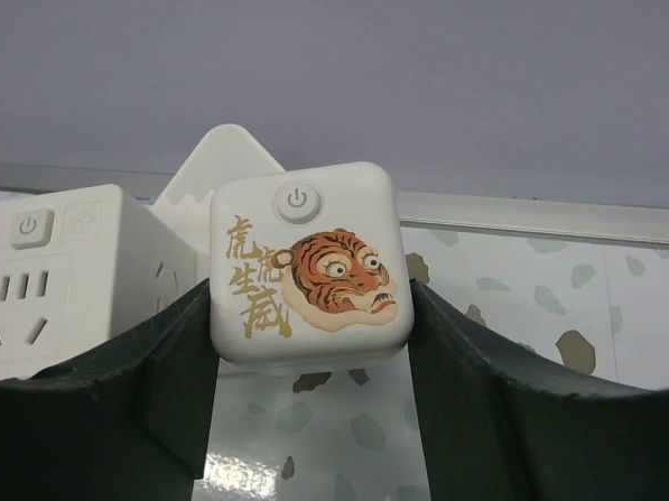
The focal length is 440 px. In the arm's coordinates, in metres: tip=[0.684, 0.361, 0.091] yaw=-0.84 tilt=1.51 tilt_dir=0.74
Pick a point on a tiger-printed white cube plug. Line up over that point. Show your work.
Tiger-printed white cube plug: at (308, 271)
Going straight down, the gripper lands at: (315, 291)
Gap right in the image ≈ 0.005 m
Gap up in the image ≈ -0.010 m (measured in the arm's xy plane; from this camera angle, the point appears above the landing spot)
Image right, in the arm's axes = (cos(yaw), sin(yaw)) = (cos(-0.84), sin(-0.84)) = (0.667, -0.745)
Image up, in the arm's axes = (-sin(yaw), cos(yaw)) = (0.745, 0.667)
Move = gap right × image right + gap up × image up = 0.005 × (0.667, -0.745) + (-0.010) × (0.745, 0.667) = (-0.004, -0.010) m
Goal = tip + move = (0.684, 0.361) + (-0.004, -0.010) = (0.680, 0.351) m
Length of the move = √((-0.004)² + (-0.010)²) = 0.011 m
Lined up before moving (within 0.02 m)? 0.011 < 0.02, so yes
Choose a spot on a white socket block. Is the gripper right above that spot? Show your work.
White socket block: at (57, 271)
Going straight down, the gripper lands at: (315, 291)
Gap right in the image ≈ -0.074 m
Gap up in the image ≈ -0.003 m
Image right, in the arm's axes = (cos(yaw), sin(yaw)) = (cos(-0.84), sin(-0.84)) = (0.667, -0.745)
Image up, in the arm's axes = (-sin(yaw), cos(yaw)) = (0.745, 0.667)
Move = gap right × image right + gap up × image up = -0.074 × (0.667, -0.745) + (-0.003) × (0.745, 0.667) = (-0.052, 0.053) m
Goal = tip + move = (0.684, 0.361) + (-0.052, 0.053) = (0.632, 0.414) m
Length of the move = √((-0.052)² + 0.053²) = 0.074 m
Lined up (within 0.02 m)? 0.074 ≥ 0.02, so no
